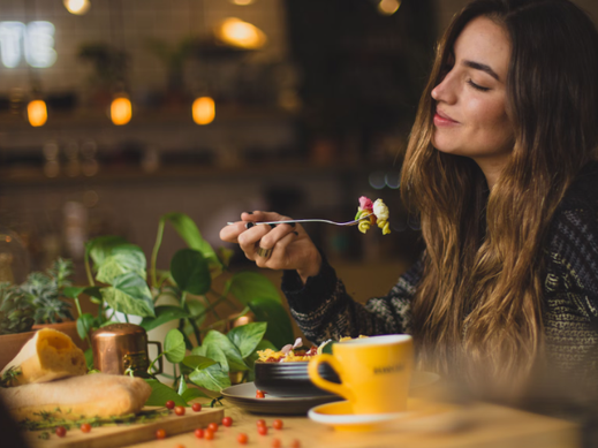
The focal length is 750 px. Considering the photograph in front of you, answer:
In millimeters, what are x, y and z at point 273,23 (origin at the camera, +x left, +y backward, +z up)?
(174, -5164, 1377)

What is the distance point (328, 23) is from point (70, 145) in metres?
1.87

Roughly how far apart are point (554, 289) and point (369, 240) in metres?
3.62

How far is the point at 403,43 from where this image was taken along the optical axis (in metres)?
5.22

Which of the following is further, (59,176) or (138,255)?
(59,176)

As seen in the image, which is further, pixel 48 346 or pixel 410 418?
pixel 48 346

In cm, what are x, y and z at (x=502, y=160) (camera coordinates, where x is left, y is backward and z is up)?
(-38, -140, 12)

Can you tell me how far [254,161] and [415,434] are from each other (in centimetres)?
435

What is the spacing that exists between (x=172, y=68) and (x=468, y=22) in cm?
360

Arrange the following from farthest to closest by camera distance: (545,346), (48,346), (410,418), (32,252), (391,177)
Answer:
(391,177) → (32,252) → (545,346) → (48,346) → (410,418)

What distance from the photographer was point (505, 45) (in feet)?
4.35

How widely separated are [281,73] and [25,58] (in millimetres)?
1627

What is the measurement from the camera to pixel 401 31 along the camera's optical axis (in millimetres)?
5246

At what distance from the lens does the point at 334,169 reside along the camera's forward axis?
5030 mm

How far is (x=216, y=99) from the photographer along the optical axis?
15.8ft

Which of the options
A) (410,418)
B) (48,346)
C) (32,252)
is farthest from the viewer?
(32,252)

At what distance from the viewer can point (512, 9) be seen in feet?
4.42

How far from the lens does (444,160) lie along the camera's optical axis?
4.93 ft

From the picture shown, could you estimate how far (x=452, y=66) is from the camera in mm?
1462

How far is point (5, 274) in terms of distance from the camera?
1.28 metres

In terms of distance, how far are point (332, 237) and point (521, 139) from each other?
3.56m

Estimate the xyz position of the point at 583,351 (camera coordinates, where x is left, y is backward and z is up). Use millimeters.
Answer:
(-458, -1194, -206)

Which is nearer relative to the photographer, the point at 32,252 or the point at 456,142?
the point at 456,142
